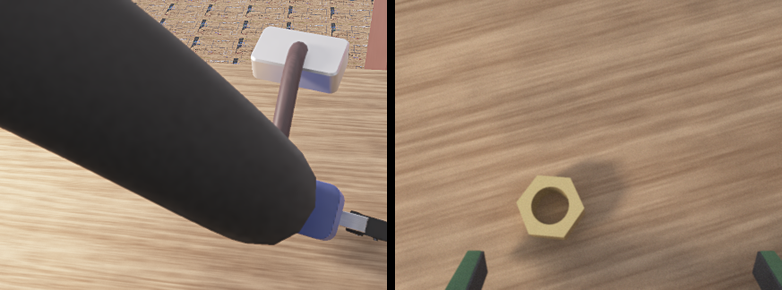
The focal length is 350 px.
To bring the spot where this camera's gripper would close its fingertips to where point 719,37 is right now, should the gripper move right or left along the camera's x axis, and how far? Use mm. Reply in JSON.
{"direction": "right", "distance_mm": 60}

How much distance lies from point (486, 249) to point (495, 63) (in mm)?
99

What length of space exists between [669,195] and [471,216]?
93 mm

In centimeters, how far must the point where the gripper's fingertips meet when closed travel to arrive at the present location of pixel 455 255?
7.4

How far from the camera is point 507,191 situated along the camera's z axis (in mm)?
166

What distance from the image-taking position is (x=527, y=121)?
178 millimetres

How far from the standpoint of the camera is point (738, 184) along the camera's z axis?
0.163 m

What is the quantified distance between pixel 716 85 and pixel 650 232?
85 millimetres

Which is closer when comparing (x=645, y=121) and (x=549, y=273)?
(x=549, y=273)

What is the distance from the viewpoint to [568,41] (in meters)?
0.195

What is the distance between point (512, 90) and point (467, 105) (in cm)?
2.5

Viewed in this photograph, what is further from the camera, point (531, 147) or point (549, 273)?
point (531, 147)

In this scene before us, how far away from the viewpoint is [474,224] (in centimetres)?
16.1

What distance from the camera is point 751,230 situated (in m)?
0.156

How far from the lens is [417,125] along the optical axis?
180 mm

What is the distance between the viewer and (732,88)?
0.181 metres

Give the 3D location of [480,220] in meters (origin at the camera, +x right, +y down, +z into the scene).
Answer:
(-0.050, 0.035, 0.161)

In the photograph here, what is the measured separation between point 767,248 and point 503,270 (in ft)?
0.386

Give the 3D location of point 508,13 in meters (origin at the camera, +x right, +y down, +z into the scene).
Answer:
(-0.047, -0.078, 0.203)

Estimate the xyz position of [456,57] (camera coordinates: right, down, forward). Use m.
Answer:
(-0.074, -0.049, 0.193)

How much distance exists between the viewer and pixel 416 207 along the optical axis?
0.540ft

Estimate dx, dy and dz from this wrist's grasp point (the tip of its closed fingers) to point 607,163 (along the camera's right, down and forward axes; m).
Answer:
(-0.003, -0.039, 0.027)

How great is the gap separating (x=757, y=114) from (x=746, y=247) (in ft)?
0.219
